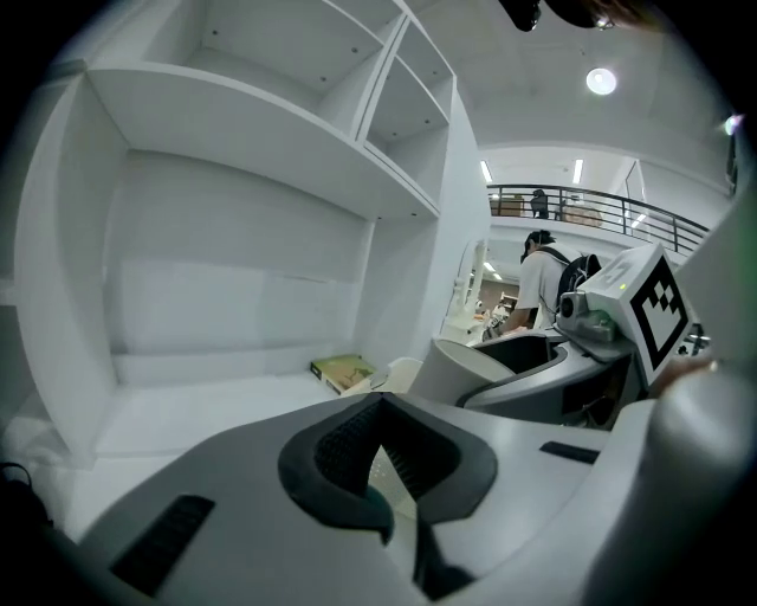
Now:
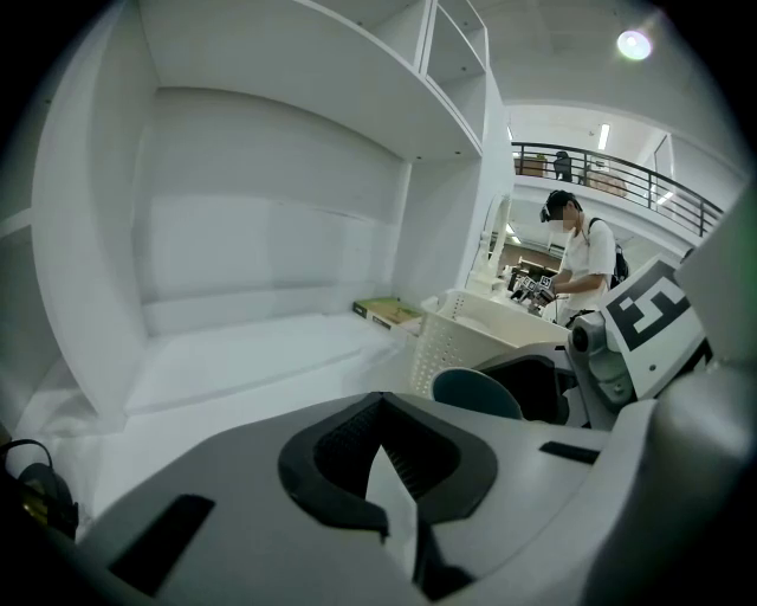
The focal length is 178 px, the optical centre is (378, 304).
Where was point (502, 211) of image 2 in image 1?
[477, 255]
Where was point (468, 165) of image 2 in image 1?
[427, 224]
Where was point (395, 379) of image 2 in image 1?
hidden
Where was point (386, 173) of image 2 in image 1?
[348, 233]
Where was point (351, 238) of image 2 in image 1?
[311, 299]
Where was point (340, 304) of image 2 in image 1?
[297, 364]
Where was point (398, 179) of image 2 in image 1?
[361, 238]
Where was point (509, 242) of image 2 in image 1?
[491, 279]
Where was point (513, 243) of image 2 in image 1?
[495, 279]
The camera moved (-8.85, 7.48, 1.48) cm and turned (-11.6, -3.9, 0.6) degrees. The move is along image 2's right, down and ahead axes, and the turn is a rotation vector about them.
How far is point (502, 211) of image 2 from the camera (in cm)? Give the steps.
In image 1: (477, 255)
Lens distortion: too large to triangulate
Estimated depth ≈ 136.2 cm
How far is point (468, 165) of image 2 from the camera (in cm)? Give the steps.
In image 1: (427, 224)
Lens distortion: too large to triangulate
Estimated depth ≈ 38.2 cm
